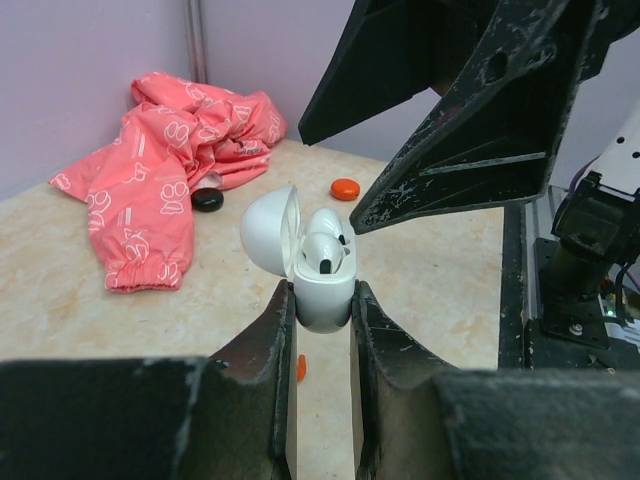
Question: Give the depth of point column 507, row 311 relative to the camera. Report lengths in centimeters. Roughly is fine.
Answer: 48 cm.

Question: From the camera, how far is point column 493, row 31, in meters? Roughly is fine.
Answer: 0.12 m.

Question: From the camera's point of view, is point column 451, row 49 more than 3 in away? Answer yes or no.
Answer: Yes.

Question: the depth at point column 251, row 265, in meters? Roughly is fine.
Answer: 0.50 m.

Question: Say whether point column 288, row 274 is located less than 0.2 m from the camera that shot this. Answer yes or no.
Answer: Yes.

